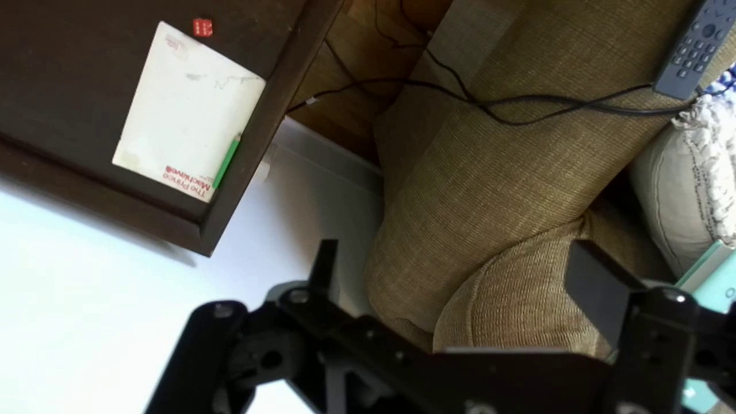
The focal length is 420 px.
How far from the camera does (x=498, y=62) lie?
536mm

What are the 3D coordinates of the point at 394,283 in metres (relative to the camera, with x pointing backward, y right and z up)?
(-0.638, 0.034, -0.113)

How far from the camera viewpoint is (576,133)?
48.6 cm

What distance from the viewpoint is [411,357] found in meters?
0.084

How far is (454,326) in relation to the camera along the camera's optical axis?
55.2cm

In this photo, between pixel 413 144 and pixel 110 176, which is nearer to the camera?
pixel 110 176

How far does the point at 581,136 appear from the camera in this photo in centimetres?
48.6

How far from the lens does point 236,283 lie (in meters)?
0.642

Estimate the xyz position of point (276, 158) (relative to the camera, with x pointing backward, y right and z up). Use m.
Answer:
(-0.969, -0.218, 0.114)

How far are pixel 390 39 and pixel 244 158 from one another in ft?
2.369

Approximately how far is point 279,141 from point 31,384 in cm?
70.8

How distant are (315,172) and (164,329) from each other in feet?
1.814

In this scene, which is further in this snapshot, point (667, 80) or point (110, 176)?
point (110, 176)

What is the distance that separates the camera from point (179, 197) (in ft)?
1.847

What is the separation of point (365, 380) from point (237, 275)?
24.02 inches

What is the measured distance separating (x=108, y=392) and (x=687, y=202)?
700 mm

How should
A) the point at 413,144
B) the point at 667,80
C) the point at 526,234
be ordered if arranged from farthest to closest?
the point at 413,144 → the point at 526,234 → the point at 667,80

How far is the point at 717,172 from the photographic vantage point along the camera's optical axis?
1.548 feet

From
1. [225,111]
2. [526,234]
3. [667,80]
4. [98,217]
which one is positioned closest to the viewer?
[667,80]

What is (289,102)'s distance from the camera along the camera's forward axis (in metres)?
0.497

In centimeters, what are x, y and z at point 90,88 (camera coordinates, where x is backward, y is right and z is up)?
(-48.7, -32.4, 13.9)

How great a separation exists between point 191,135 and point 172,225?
13.1cm
